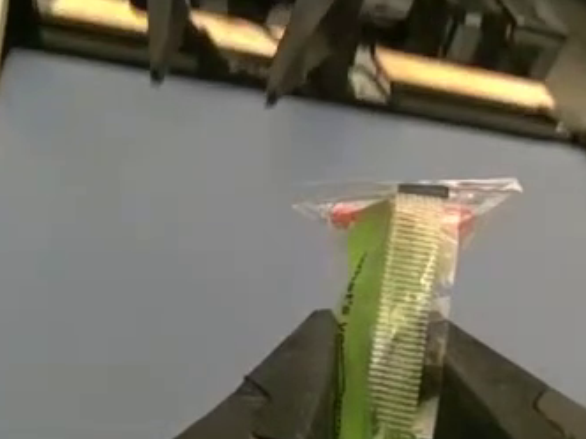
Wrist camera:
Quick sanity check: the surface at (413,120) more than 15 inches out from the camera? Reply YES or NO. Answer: YES.
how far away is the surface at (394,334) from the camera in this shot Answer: 0.090 meters.
